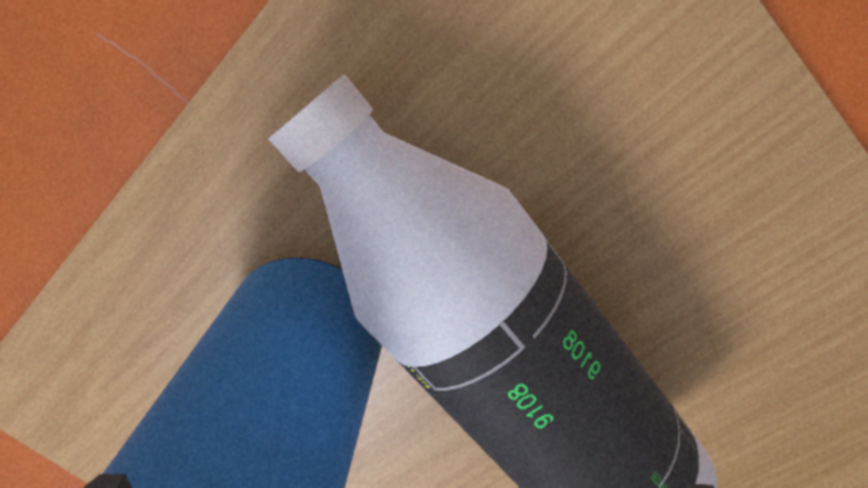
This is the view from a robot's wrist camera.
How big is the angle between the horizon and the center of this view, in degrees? 62°
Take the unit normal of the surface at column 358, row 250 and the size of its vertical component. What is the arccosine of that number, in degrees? 35°
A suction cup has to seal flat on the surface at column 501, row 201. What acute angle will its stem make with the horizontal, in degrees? 8°
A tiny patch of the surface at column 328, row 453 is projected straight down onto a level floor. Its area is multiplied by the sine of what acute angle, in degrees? 0°
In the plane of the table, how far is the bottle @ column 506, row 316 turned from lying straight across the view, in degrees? 52°
